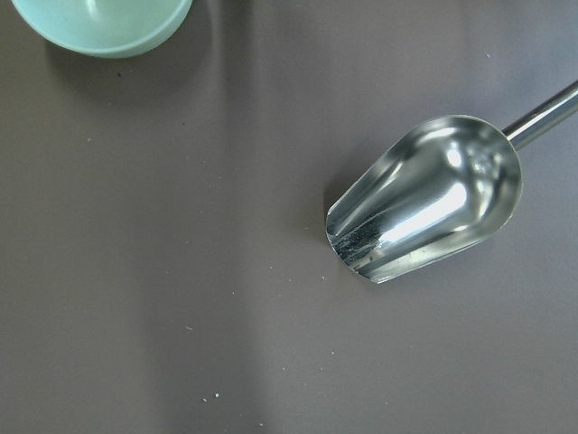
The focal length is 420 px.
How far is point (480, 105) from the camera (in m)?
0.342
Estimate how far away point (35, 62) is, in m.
0.340
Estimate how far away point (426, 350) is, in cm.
34.8
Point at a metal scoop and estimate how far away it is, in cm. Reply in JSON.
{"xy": [424, 199], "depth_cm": 31.8}
